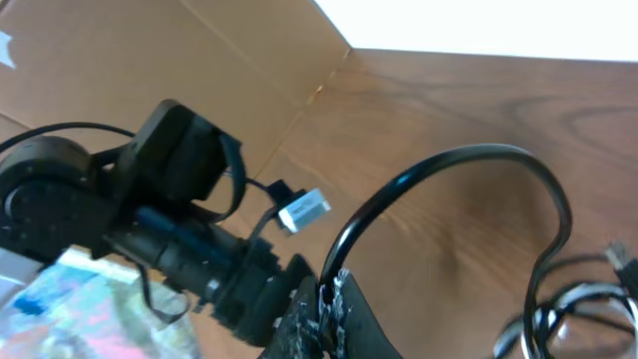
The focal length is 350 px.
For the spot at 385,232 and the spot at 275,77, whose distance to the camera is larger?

The spot at 275,77.

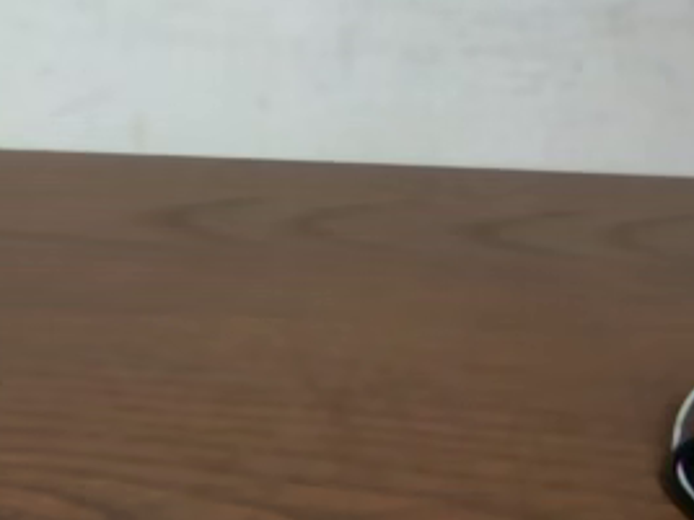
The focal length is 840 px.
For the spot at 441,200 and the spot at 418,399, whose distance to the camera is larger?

The spot at 441,200.

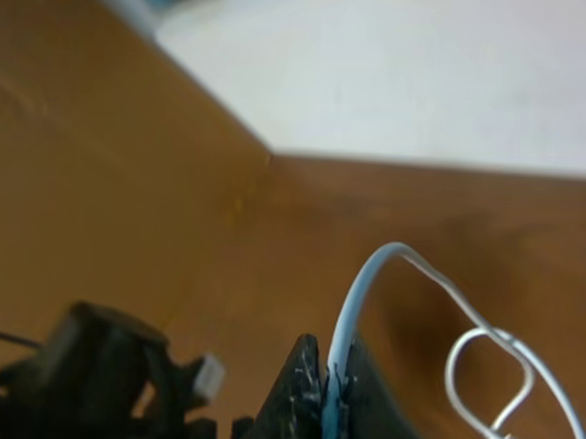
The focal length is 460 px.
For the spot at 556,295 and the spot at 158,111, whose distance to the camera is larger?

The spot at 158,111.

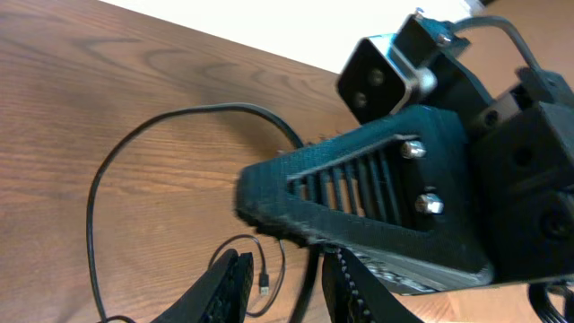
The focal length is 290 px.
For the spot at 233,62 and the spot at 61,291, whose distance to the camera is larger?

The spot at 233,62.

